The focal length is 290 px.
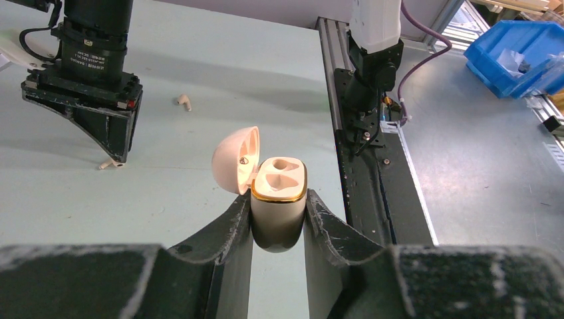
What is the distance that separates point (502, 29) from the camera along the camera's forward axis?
26.17 inches

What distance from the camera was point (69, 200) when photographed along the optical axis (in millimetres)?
340

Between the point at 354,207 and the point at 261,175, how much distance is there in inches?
12.67

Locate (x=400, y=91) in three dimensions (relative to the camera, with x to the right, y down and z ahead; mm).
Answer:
(237, -139, 579)

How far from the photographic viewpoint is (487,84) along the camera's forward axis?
26.70 inches

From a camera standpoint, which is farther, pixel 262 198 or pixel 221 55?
pixel 221 55

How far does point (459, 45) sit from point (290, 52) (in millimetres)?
513

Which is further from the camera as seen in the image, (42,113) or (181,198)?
(42,113)

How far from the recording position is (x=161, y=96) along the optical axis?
46.6 centimetres

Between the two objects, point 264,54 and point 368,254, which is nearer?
point 368,254

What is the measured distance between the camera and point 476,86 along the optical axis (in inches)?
26.71

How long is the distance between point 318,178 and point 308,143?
6.7cm

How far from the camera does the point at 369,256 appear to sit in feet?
0.215

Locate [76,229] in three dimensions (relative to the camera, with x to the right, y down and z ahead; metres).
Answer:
(-0.236, 0.080, 0.322)

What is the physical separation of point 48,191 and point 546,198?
763 mm

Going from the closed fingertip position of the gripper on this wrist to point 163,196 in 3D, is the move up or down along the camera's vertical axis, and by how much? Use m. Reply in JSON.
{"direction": "down", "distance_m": 0.028}

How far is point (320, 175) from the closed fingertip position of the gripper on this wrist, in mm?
292

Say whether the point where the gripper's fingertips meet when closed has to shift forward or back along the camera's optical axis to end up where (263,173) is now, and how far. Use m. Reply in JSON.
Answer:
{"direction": "back", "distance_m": 0.033}

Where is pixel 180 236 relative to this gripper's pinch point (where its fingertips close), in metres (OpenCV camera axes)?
(-0.122, 0.073, 0.192)

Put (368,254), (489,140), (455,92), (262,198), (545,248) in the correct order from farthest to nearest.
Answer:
(455,92) → (489,140) → (545,248) → (262,198) → (368,254)

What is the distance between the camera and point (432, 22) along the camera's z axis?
73.5 cm

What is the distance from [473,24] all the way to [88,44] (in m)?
1.051

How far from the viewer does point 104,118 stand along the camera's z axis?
1.058ft

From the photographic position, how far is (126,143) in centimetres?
34.9

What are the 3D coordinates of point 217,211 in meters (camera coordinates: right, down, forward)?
(-0.086, 0.066, 0.370)

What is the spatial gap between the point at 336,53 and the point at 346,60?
2.9cm

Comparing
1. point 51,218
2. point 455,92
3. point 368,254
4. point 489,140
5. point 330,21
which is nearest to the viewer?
point 368,254
